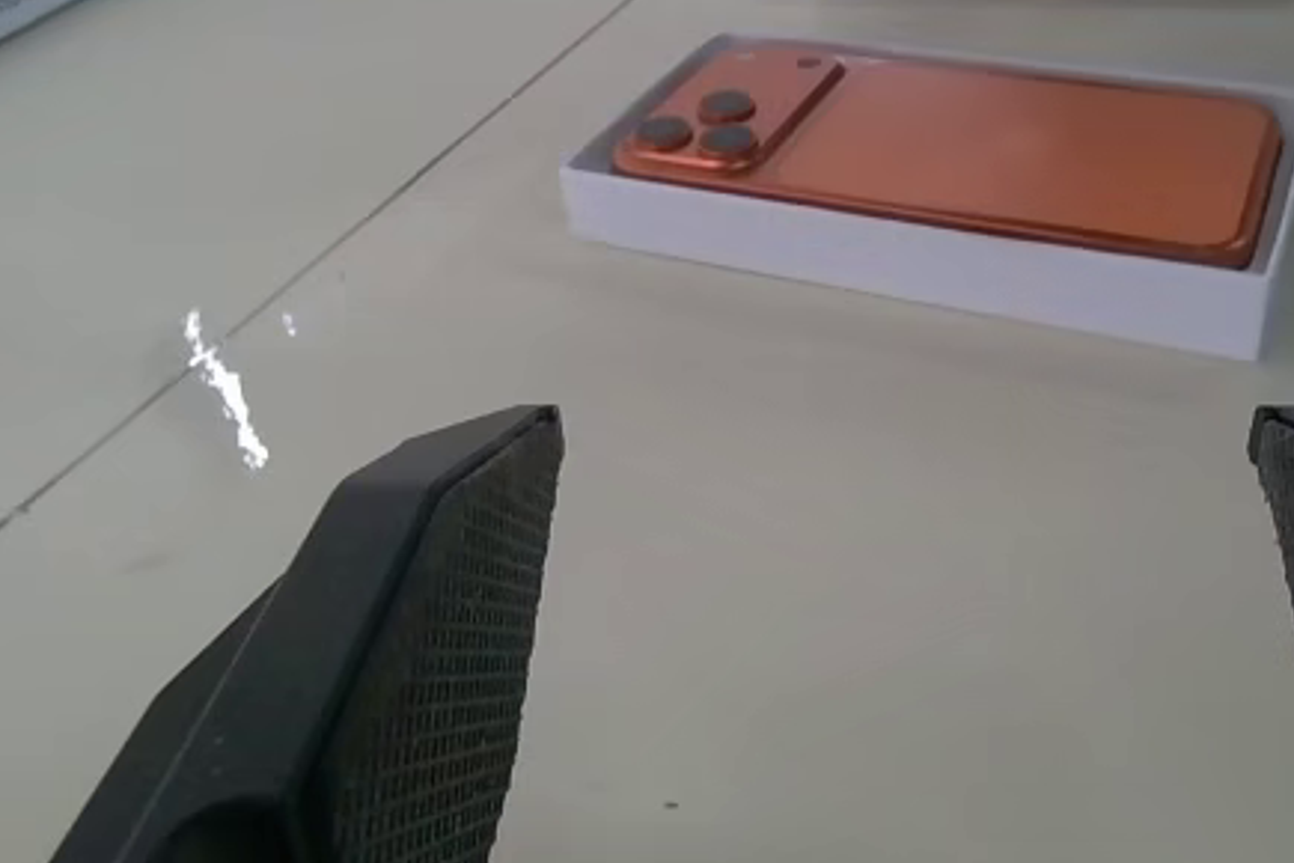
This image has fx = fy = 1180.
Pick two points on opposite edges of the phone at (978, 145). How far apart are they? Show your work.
True span: about 16.0 cm
Endpoints: (661, 100), (1270, 187)
Apparent span = sqrt((1270 - 661)^2 + (187 - 100)^2) = 615 px
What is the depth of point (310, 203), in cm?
34.7
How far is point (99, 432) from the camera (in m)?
0.272
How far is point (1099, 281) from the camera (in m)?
0.254
